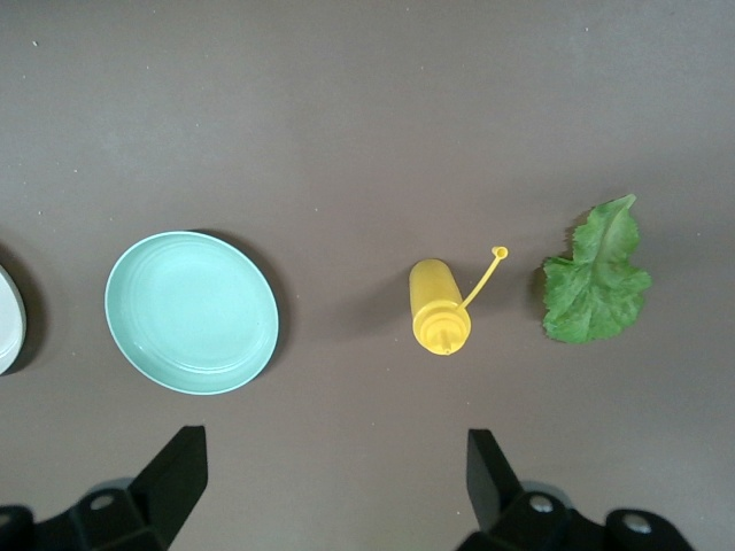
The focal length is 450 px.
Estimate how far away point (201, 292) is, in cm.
51.1
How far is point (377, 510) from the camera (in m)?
0.601
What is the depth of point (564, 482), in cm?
57.5
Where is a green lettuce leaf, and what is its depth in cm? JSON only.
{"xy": [593, 299], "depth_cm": 48.7}
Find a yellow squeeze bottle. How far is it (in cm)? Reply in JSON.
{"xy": [442, 324], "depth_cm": 35.5}
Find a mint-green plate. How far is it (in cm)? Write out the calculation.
Pixel: (190, 307)
Edges: (106, 313), (277, 313)
Span in pixels = 277 - 106 = 171 px
Actual span ≈ 19.7 cm
Depth = focal length · actual span / span in pixels = 450 · 19.7 / 171 = 51.8 cm
